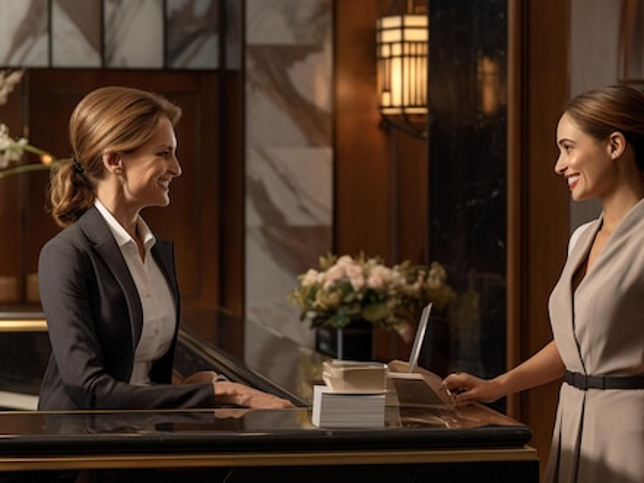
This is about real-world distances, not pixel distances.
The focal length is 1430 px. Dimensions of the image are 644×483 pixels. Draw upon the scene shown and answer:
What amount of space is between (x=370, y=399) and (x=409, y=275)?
150 inches

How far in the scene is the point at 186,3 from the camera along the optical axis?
10.2 m

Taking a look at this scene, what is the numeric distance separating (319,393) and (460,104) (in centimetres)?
323

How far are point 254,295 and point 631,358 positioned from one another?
655cm

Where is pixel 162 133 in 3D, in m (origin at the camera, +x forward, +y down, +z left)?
(3.36, -0.25, 0.37)

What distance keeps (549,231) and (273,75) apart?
4.35m

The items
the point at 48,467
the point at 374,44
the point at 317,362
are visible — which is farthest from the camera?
the point at 374,44

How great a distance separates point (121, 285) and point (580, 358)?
105 centimetres

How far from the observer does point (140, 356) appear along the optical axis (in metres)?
3.36

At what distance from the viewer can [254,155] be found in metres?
9.34

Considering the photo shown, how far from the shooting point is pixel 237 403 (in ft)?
10.4

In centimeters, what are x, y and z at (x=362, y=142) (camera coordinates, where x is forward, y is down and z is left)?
(933, -65, -27)

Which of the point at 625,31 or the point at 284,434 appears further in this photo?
the point at 625,31

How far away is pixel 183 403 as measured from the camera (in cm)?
313

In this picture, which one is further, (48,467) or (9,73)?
(9,73)

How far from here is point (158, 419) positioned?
9.52 ft

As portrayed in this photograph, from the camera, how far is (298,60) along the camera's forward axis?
931 cm

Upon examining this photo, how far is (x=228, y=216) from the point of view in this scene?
10148 mm

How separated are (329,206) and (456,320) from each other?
3.35 metres

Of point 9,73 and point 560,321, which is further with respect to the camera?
point 9,73

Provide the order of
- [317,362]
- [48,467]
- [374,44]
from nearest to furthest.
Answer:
[48,467] < [317,362] < [374,44]

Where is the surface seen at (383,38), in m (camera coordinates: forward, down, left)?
(8.39, -1.19, -0.36)

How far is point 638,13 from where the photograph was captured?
17.0 ft
